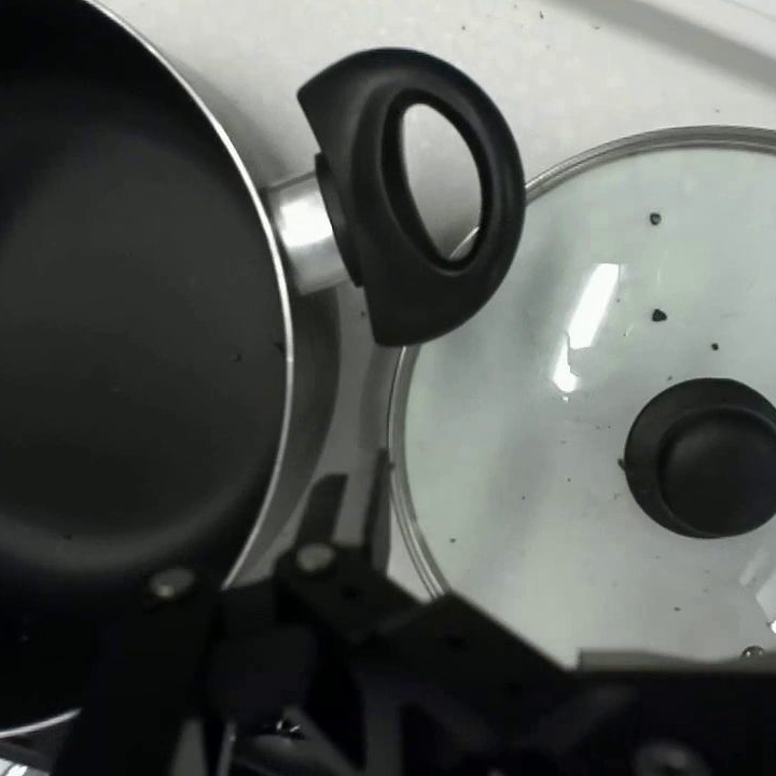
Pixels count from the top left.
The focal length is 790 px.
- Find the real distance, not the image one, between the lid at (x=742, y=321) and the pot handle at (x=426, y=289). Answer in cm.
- Around 16.2 centimeters.
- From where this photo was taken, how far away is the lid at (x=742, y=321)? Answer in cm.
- Close to 32.8 centimeters.
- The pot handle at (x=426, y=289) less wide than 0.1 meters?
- yep
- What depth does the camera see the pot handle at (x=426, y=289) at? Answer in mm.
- Somewhere near 230 millimeters.
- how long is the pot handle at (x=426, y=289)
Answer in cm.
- Somewhere around 8.0 centimeters.
